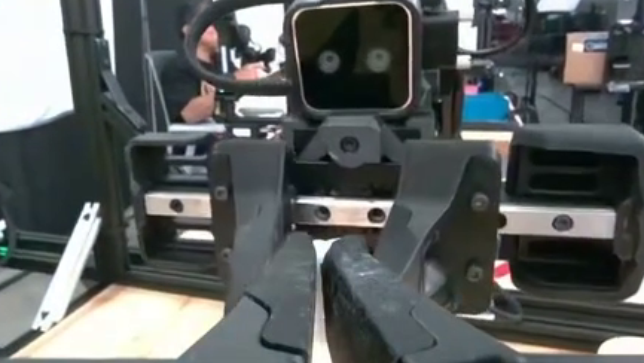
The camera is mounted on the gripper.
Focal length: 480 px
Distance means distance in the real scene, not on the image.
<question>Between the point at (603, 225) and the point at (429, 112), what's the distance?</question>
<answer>Approx. 6.6 cm.</answer>
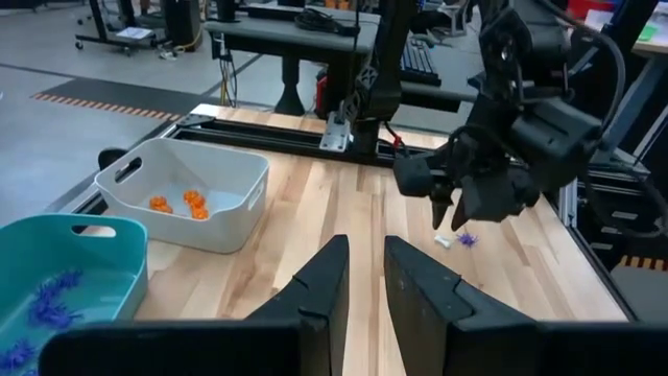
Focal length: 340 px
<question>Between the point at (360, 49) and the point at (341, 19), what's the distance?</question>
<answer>Approx. 22.8 cm.</answer>
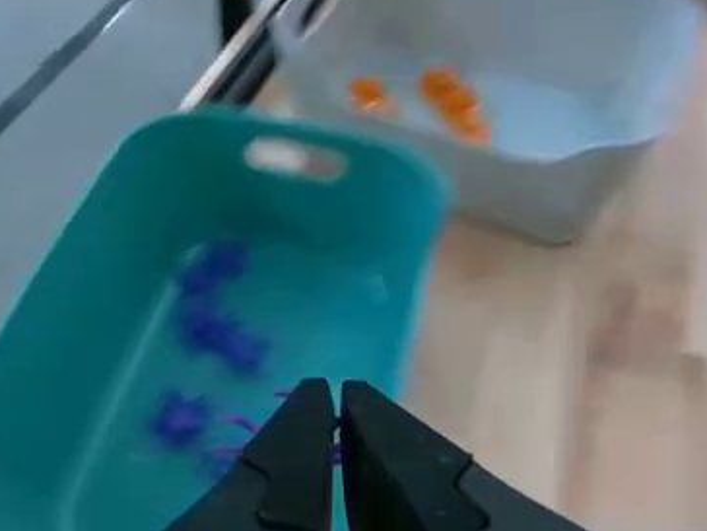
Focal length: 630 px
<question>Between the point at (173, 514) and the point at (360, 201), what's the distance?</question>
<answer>Approx. 16.1 cm.</answer>
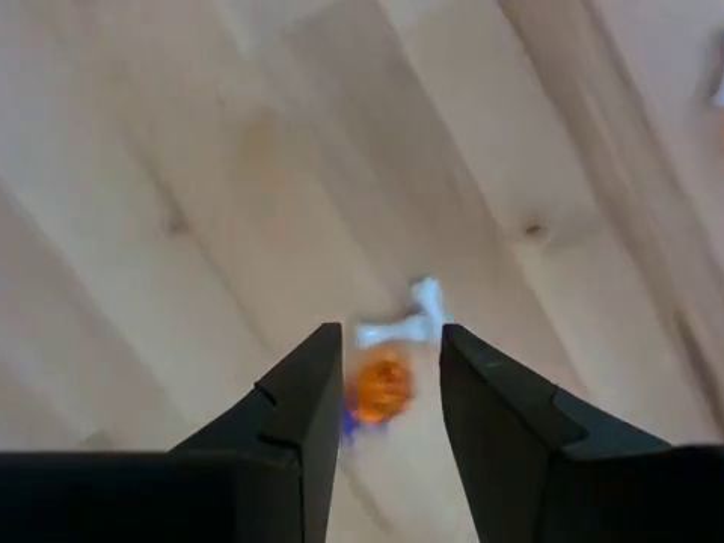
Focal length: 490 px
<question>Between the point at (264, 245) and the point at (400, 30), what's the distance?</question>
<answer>Approx. 7.9 cm.</answer>
